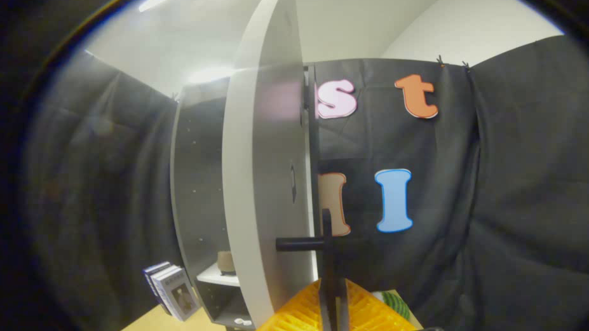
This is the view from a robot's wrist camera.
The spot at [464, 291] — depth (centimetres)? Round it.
Estimated at 57 cm.
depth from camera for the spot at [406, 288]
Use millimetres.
The spot at [406, 288] sits about 705 mm away.
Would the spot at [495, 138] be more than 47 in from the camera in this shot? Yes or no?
no
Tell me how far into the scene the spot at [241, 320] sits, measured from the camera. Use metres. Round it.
0.45 m.
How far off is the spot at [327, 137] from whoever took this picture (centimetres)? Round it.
About 88 cm.
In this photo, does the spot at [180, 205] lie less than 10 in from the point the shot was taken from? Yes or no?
no
